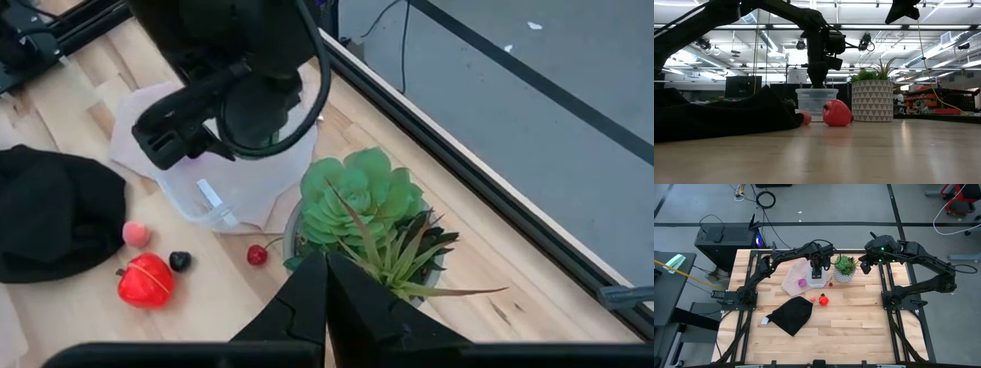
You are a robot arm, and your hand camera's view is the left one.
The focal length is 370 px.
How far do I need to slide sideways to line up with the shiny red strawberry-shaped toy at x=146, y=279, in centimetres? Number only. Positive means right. -16.8
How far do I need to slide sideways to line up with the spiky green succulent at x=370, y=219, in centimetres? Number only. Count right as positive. 4.4
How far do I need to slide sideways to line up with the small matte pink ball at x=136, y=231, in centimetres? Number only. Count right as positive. -20.0
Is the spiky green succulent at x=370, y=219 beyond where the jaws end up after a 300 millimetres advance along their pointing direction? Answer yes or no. No
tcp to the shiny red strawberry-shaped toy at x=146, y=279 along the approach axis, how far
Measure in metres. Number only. 0.236
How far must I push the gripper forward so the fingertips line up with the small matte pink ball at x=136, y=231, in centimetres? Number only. 29.8
